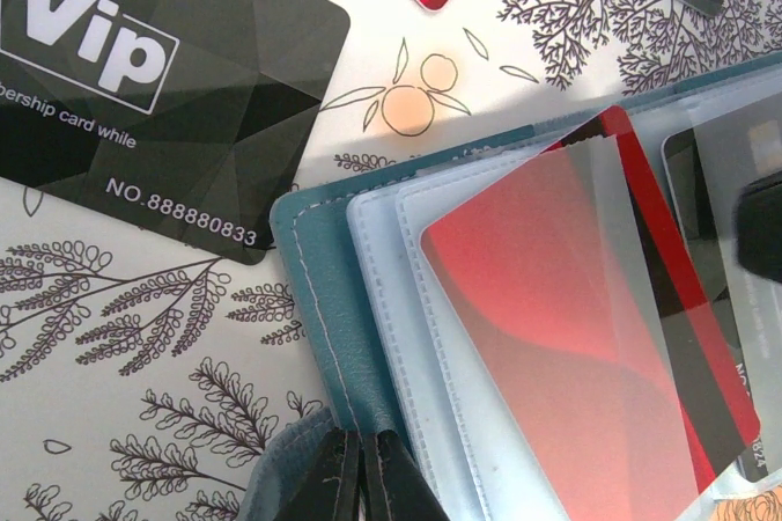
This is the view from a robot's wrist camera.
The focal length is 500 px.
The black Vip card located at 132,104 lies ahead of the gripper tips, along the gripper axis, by 2.0 centimetres.
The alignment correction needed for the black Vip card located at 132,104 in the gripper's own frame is 4.1 centimetres left and 6.2 centimetres up.
